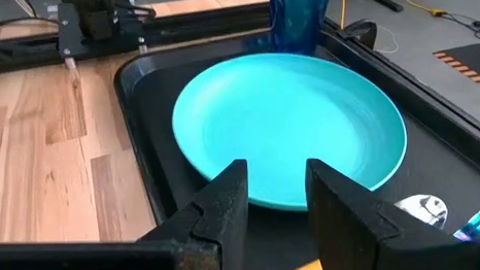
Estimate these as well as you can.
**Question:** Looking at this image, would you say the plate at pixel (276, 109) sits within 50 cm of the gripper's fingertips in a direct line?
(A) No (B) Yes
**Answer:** B

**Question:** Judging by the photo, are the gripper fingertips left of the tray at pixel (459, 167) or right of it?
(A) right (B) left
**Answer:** B

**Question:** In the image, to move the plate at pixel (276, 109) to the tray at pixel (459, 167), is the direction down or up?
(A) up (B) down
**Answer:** B

